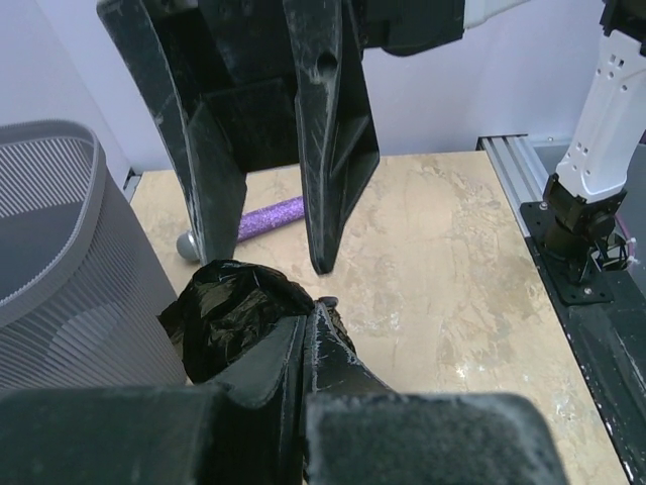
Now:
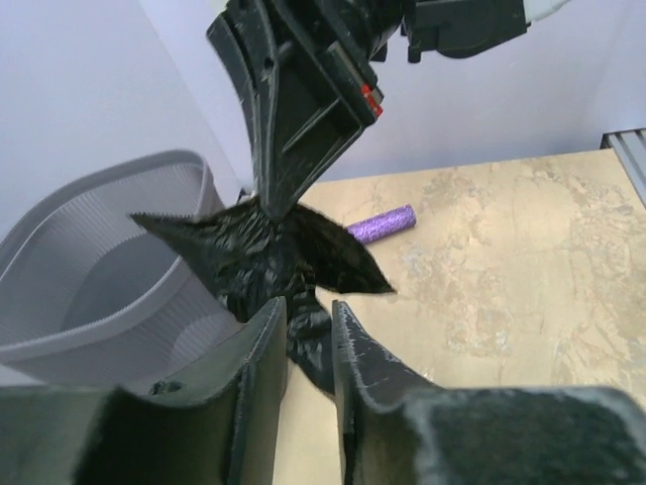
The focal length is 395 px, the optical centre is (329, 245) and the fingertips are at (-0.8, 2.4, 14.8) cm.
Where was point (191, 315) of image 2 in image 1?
[80, 306]
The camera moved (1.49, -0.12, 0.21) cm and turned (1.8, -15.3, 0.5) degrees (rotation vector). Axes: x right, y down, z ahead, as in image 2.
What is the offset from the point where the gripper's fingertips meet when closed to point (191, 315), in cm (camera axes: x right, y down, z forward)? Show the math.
Match in image 1: (80, 306)
Lens distortion: small
Corrected for the turn = (80, 306) rotated by (-1.8, 15.3, -0.5) degrees = (208, 312)
Disparity in x = 208 − 191 = 17 px
Pixels from centre = 208 − 329 = -121 px
Depth = (focal length × move right − pixels from centre × move ahead) ÷ disparity = (395 × 1.49 − (-121) × 0.21) ÷ 17 = (588.55 − (-25.41)) ÷ 17 = 613.96 ÷ 17 = 36.1 cm
Right of the camera = (x − centre x) × depth ÷ focal length = (191 − 329) × 36.1 ÷ 395 = -12.6 cm
Down from the camera = (y − centre y) × depth ÷ focal length = (315 − 245) × 36.1 ÷ 395 = 6.4 cm
Offset = (right, down, depth) − fingertips = (-12.6, 6.4, 36.1) − (-0.8, 2.4, 14.8) = (-11.8, 4.0, 21.3) cm
Would closing now pinch that exact spot? no
